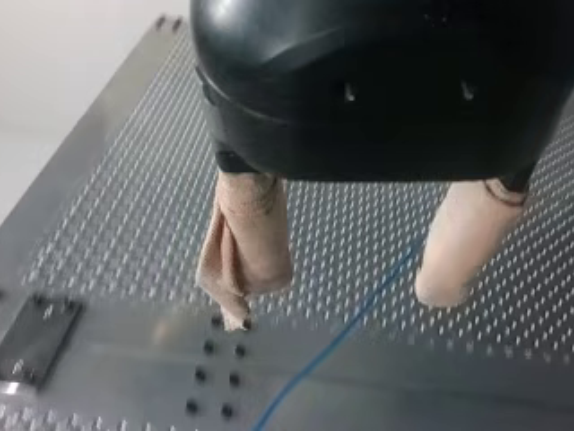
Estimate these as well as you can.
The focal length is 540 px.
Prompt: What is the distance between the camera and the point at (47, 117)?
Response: 167.3 centimetres

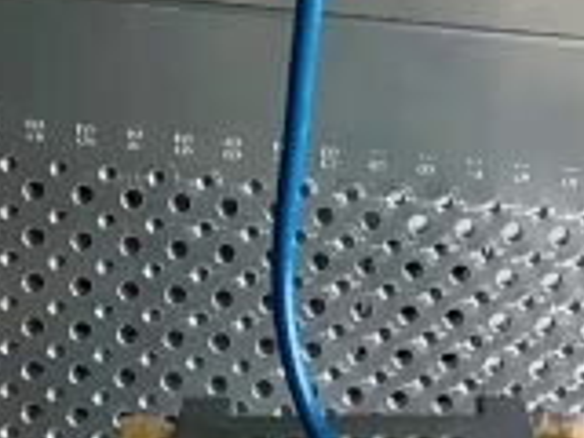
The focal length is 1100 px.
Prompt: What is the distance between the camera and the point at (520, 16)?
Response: 44.3 centimetres

